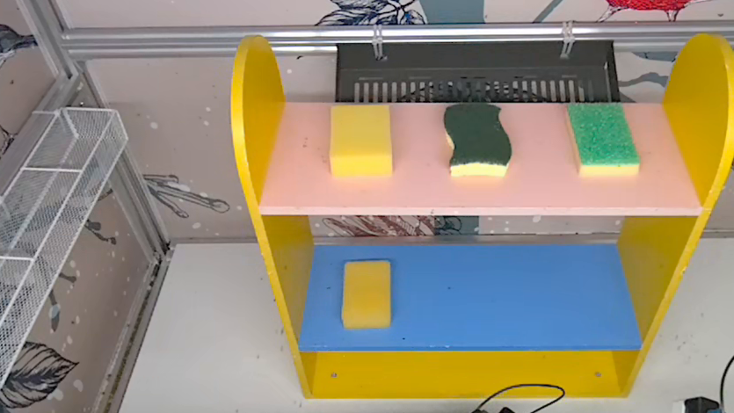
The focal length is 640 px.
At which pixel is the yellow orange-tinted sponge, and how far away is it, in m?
(366, 284), 0.946 m
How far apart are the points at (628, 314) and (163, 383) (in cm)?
73.5
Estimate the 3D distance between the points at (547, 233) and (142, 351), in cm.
77.4
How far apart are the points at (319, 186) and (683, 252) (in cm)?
43.4
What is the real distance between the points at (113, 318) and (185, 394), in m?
0.24
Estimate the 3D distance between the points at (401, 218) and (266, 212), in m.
0.55
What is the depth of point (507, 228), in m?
1.27
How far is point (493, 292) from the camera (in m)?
0.97
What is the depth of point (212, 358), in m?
1.06
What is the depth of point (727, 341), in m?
1.08
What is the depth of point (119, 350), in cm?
113.8
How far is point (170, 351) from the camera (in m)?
1.08
